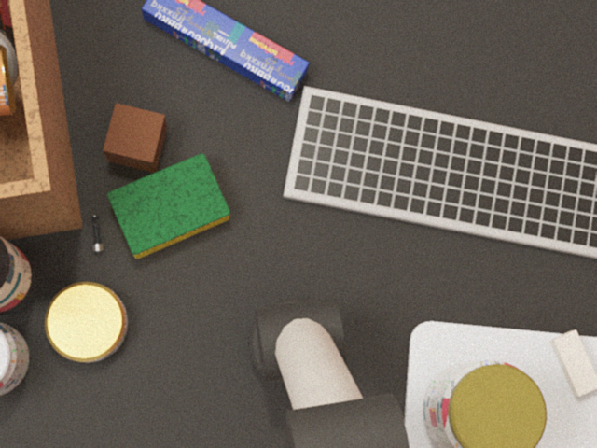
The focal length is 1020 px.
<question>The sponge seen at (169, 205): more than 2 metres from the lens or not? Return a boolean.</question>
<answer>false</answer>
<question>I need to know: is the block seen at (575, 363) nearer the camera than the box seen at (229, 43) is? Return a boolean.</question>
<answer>true</answer>
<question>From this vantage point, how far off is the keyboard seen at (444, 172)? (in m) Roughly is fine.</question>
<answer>1.16</answer>
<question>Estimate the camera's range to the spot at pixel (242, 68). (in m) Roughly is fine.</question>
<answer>1.15</answer>
